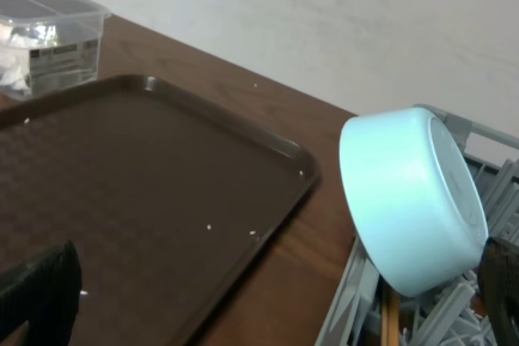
I need to move sideways to line up with the brown serving tray at pixel (114, 167), and the move is 16.5 cm to the left.
The brown serving tray at pixel (114, 167) appears at a camera distance of 37.6 cm.
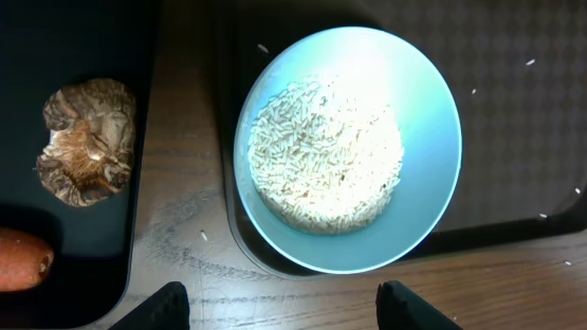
I need to move sideways to line up with the black tray at pixel (538, 107), and the move is 18.7 cm to the right.
The black tray at pixel (538, 107) appears at a camera distance of 24.9 cm.
